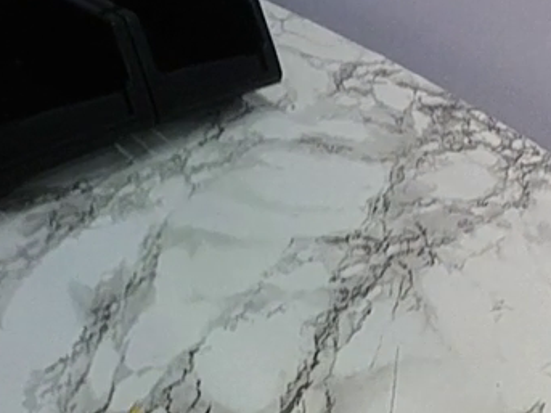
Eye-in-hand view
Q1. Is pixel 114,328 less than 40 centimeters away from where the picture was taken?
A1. yep

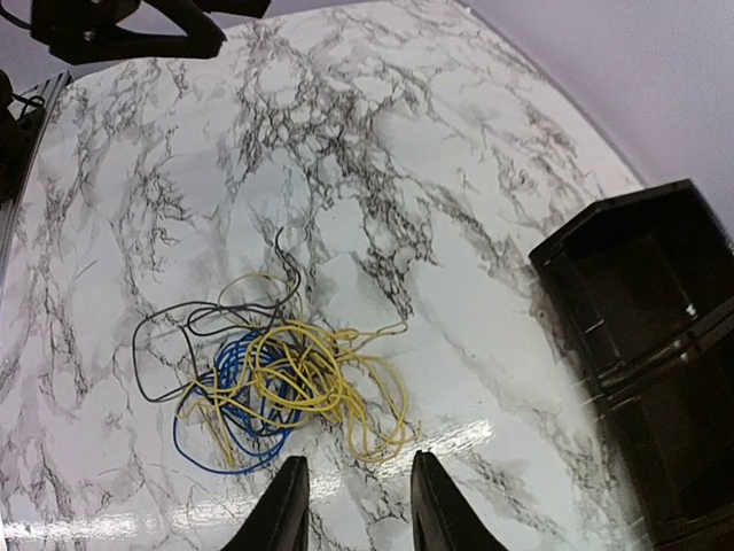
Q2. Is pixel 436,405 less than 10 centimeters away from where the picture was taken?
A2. nope

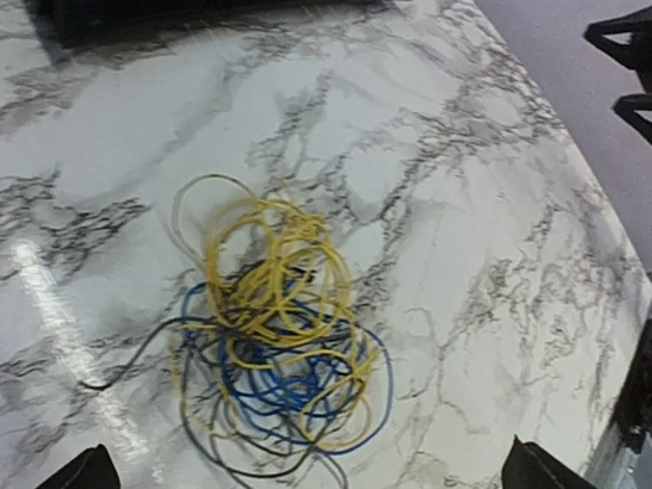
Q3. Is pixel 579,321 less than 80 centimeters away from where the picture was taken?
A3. yep

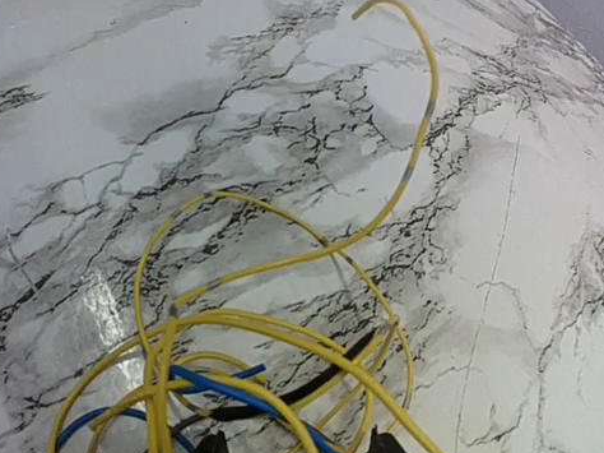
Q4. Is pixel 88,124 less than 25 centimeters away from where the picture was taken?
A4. yep

